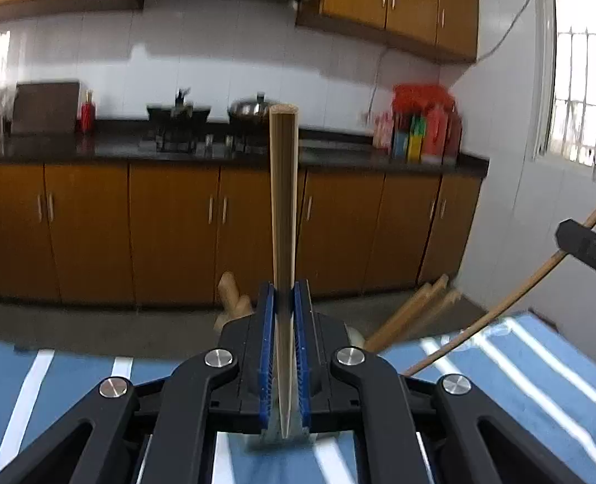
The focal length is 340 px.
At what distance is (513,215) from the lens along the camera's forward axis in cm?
167.1

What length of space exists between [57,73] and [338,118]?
1.71 meters

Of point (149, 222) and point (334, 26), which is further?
point (334, 26)

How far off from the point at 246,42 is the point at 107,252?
1326 millimetres

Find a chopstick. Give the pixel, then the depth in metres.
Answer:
(283, 200), 0.098 metres

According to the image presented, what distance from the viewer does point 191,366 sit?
76mm

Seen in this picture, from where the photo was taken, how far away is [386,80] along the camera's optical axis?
2008 millimetres

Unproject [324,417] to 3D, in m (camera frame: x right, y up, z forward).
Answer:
(0.006, -0.039, 0.069)

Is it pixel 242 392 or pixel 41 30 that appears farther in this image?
pixel 41 30

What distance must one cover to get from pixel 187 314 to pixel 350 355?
161.2cm

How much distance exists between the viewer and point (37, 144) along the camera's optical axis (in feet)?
3.93

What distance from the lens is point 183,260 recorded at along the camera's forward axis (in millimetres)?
1450

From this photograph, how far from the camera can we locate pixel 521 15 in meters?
1.34

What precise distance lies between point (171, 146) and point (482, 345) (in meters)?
1.35

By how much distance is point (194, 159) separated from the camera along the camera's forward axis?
128.8cm

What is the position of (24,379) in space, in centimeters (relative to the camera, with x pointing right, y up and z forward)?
(-38.2, -21.1, 34.2)

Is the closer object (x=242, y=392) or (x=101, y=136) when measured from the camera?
(x=242, y=392)

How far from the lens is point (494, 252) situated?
5.968ft
